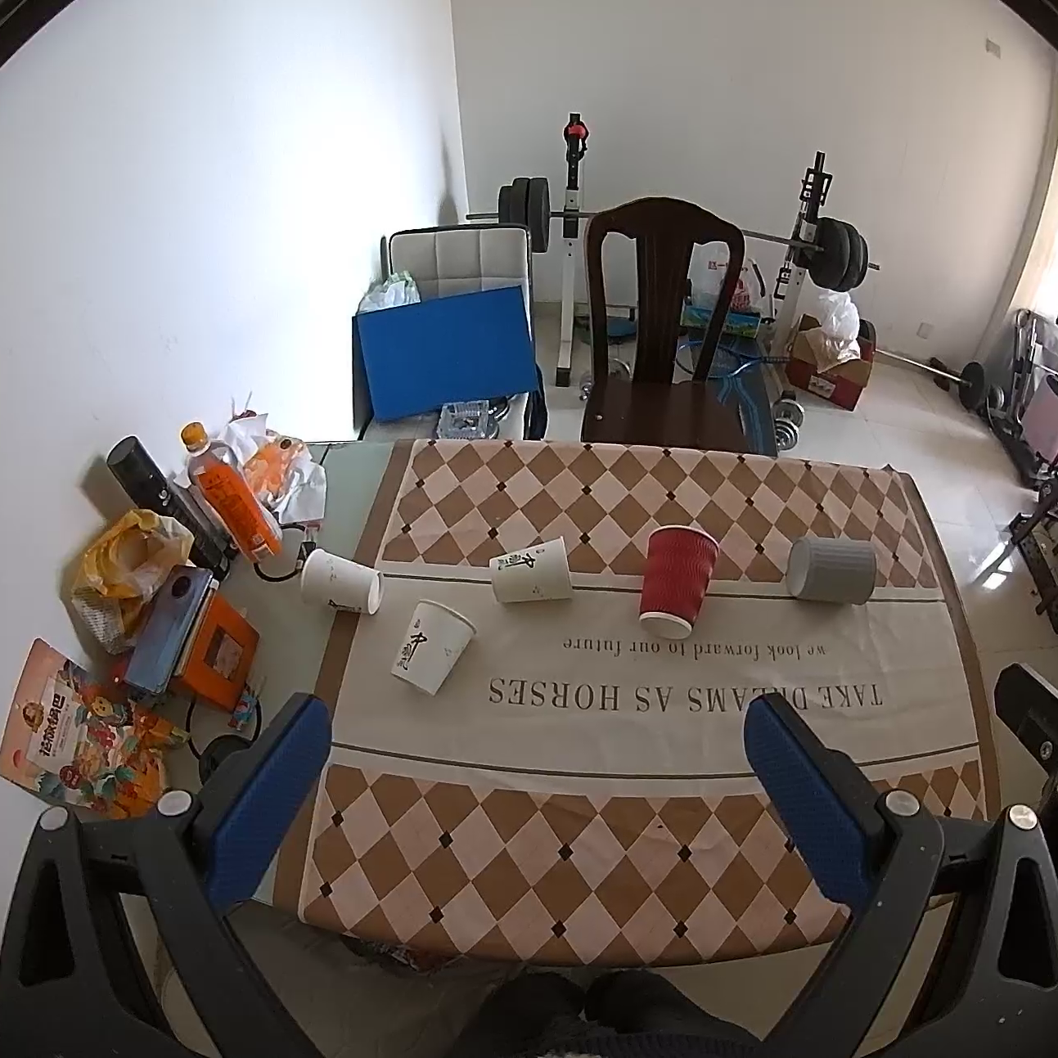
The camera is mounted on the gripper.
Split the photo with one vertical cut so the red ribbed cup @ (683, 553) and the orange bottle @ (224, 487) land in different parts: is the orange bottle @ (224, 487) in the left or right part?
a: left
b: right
a: left
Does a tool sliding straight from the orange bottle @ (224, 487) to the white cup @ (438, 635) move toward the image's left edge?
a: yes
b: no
b: no
